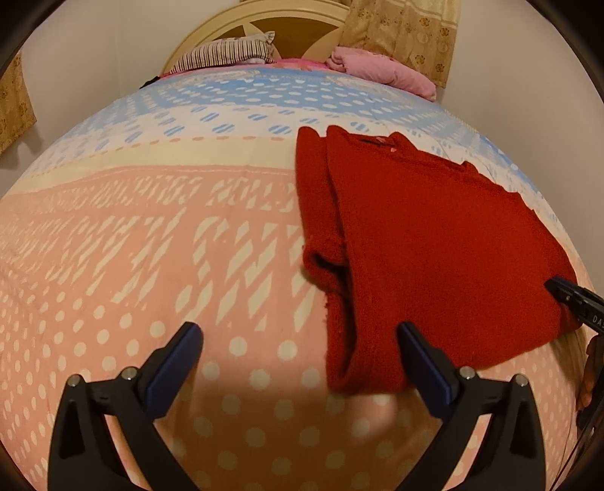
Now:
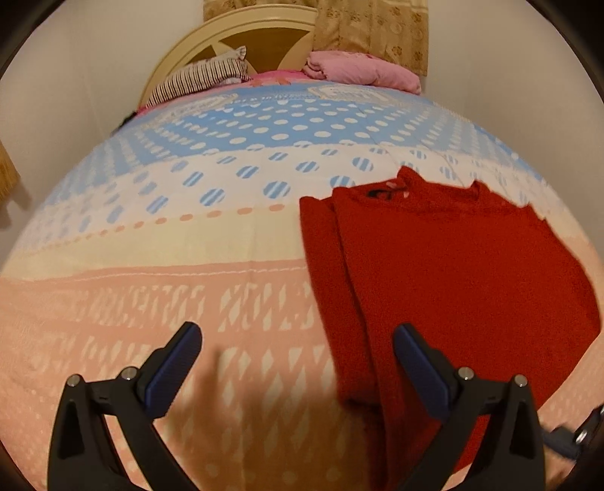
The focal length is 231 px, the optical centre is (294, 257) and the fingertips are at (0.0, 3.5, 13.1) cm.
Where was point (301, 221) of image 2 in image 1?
[296, 143]
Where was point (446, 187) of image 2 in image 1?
[433, 156]
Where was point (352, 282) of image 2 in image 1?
[333, 185]
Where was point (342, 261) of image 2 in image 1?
[326, 173]
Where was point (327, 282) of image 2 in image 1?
[310, 185]
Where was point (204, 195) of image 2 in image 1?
[217, 127]
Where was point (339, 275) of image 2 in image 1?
[322, 180]
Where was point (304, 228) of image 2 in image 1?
[298, 149]
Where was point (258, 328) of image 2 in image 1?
[241, 207]
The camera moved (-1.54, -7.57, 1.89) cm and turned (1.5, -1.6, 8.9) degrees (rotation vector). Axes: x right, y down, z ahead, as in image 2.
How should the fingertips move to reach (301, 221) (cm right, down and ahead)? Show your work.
Match in image 1: (296, 143)
Lens distortion: too large to triangulate
Depth ≈ 19.0 cm
Right of the camera = (x − centre x) × depth ÷ focal length = (301 − 294) × 19.0 ÷ 231 = 0.6 cm
Down from the camera = (y − centre y) × depth ÷ focal length = (221 − 257) × 19.0 ÷ 231 = -3.0 cm
From the fingertips = (right, down, depth) − fingertips = (0.6, -3.0, 19.0) − (0.0, 3.5, 13.1) = (0.6, -6.5, 5.9) cm
Would closing now pinch that exact spot? no
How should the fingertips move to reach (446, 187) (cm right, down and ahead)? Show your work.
Match in image 1: (433, 156)
Lens distortion: too large to triangulate
Depth ≈ 24.0 cm
Right of the camera ≈ 19.4 cm
Down from the camera ≈ -8.9 cm
From the fingertips = (right, down, depth) − fingertips = (19.4, -8.9, 24.0) − (0.0, 3.5, 13.1) = (19.4, -12.4, 10.9) cm
Would closing now pinch that exact spot? no
